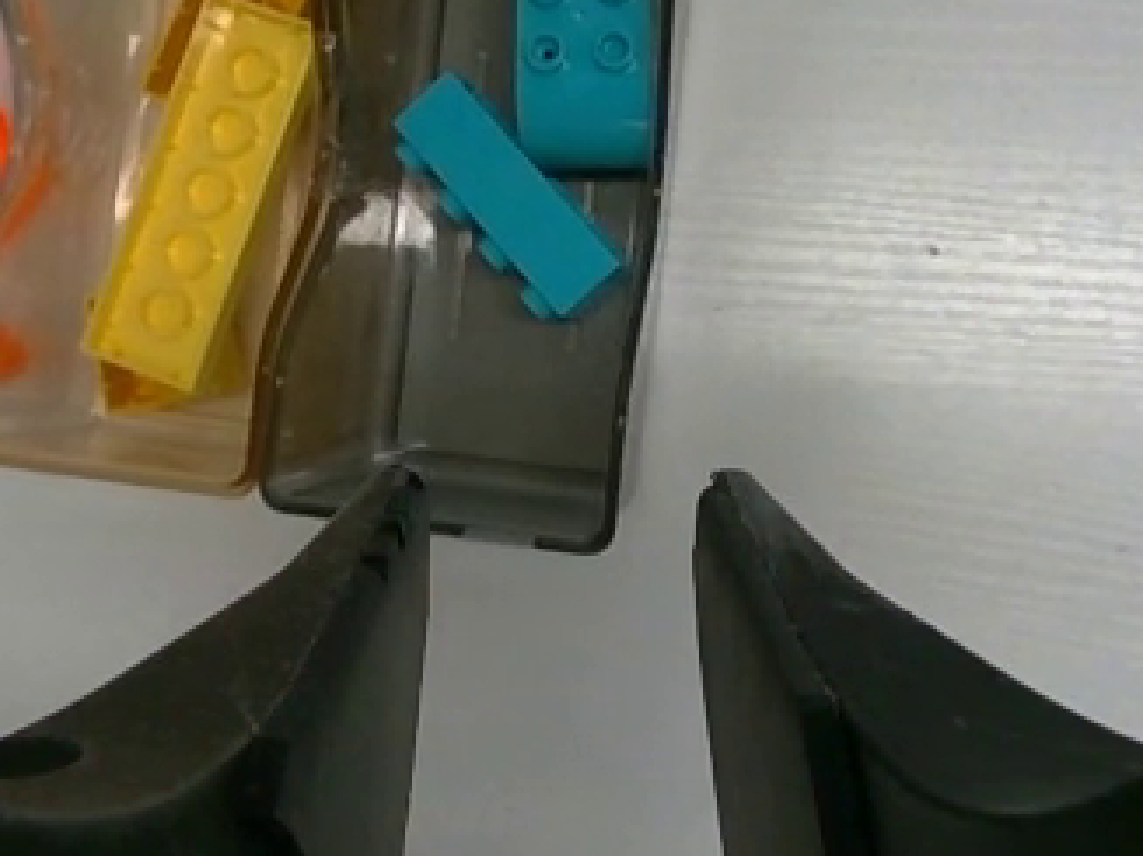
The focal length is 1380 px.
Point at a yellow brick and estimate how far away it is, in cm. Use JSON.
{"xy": [166, 302], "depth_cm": 34.0}
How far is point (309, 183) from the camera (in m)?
0.346
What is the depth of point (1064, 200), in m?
0.339
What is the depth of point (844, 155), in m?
0.348
